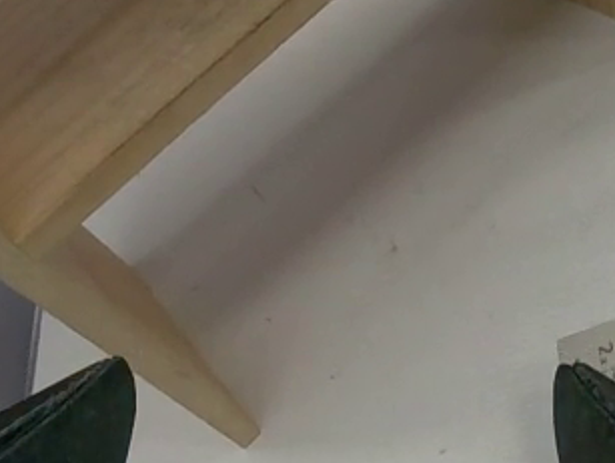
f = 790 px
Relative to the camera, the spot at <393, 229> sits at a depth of 21 inches.
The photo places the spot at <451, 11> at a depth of 24 inches.
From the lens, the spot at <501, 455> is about 16 inches away.
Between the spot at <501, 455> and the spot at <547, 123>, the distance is 9 inches.
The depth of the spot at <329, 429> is 18 inches.
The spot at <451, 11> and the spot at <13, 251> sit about 16 inches from each other.
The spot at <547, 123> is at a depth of 20 inches.
